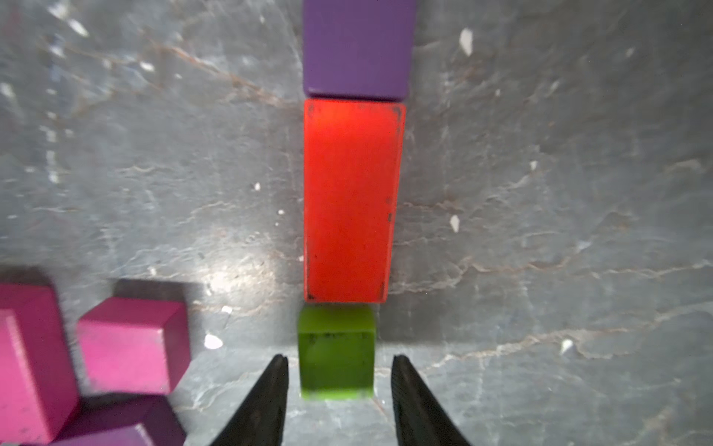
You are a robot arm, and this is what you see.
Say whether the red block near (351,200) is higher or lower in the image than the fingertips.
The red block near (351,200) is higher in the image.
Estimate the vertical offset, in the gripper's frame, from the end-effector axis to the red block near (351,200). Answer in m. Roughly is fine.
It's 0.06 m up in the gripper's frame.
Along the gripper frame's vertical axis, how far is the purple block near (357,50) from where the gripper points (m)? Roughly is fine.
Move 0.10 m up.
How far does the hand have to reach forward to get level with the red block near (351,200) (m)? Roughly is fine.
0.01 m in the pointing direction.
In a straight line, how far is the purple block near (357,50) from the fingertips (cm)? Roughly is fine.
That's about 10 cm.
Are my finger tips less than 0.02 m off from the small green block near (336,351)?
yes
